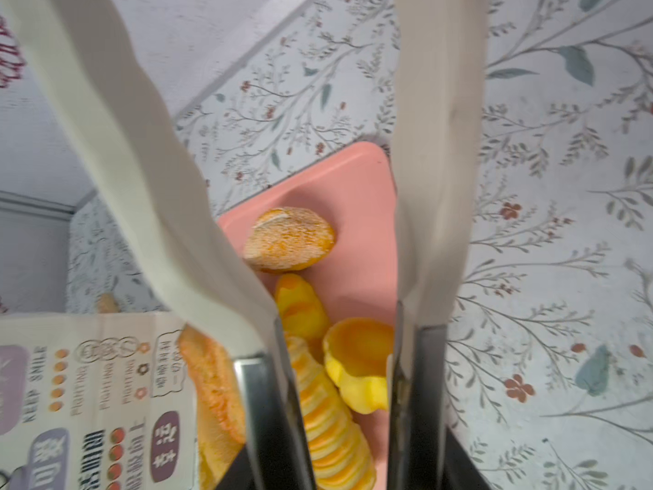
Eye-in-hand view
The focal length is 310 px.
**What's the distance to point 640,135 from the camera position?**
~0.19 metres

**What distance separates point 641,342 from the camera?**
~0.18 metres

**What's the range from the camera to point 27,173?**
~0.70 metres

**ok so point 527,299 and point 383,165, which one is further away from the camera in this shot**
point 383,165

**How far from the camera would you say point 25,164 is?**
~0.67 metres

